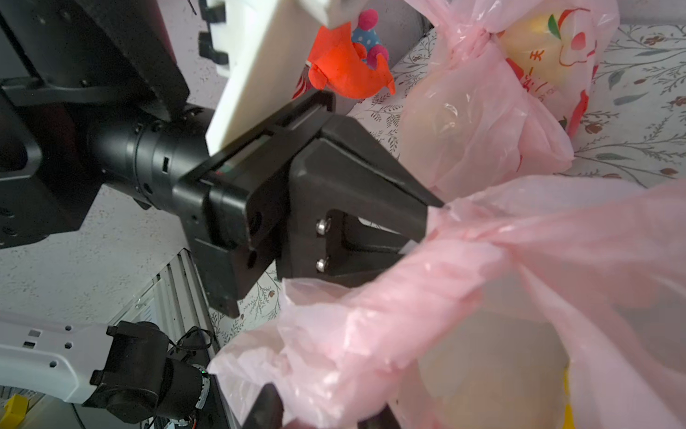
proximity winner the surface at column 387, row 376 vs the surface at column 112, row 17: The surface at column 387, row 376.
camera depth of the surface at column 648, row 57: 0.419m.
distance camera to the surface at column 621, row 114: 0.390m.
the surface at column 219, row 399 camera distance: 0.401m.
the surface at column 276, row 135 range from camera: 0.118m.
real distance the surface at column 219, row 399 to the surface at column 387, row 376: 0.423m.
